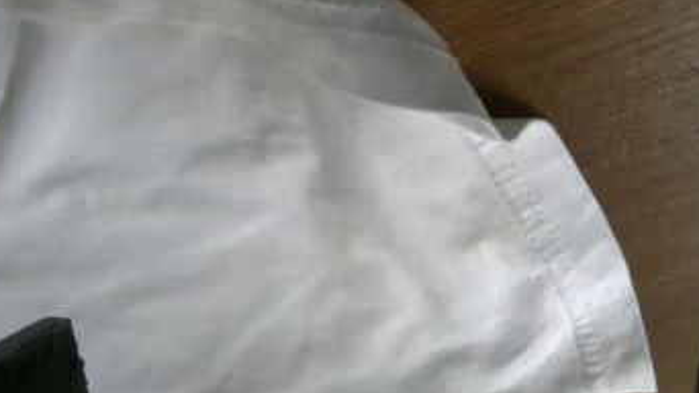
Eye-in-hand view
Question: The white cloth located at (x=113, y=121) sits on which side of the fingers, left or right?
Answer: It's left for the white cloth located at (x=113, y=121).

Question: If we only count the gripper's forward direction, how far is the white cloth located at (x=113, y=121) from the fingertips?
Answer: 9.1 cm forward.

